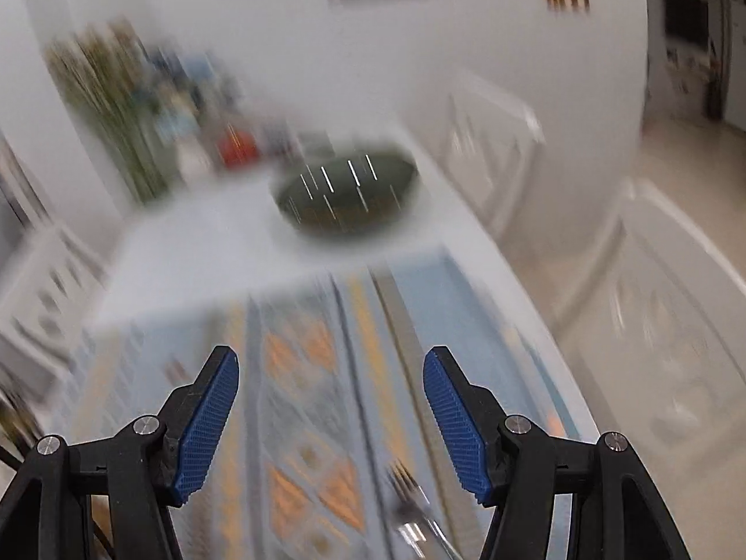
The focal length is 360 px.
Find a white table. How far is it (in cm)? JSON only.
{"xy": [207, 223], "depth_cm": 75.4}
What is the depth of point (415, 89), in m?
0.875
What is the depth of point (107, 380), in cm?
47.2
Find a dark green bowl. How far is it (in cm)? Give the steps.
Pixel: (346, 194)
Edge pixels: (284, 216), (417, 174)
Size in pixels = sqrt((417 - 284)^2 + (216 - 174)^2) = 139 px
Real size ≈ 23.7 cm
Depth = focal length * real size / size in pixels = 360 * 23.7 / 139 = 61.4 cm
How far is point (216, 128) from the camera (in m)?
0.880
